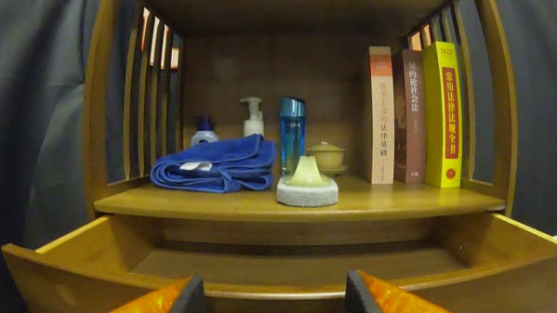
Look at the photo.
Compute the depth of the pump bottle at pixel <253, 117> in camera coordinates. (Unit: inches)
The distance between the lens and the pump bottle at pixel <253, 117> is 26.8 inches.
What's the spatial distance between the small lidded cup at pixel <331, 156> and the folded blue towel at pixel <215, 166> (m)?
The vector from the small lidded cup at pixel <331, 156> to the folded blue towel at pixel <215, 166> has a length of 0.261 meters.
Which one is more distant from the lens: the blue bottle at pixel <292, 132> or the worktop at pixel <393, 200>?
Given the blue bottle at pixel <292, 132> and the worktop at pixel <393, 200>, the farther one from the lens is the blue bottle.
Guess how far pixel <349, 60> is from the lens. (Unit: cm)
In this image, the depth of pixel <349, 60> is roughly 70.4 centimeters.
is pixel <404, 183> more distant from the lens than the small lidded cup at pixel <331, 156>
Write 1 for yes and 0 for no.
0
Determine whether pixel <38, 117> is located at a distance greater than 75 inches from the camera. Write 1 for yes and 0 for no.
0
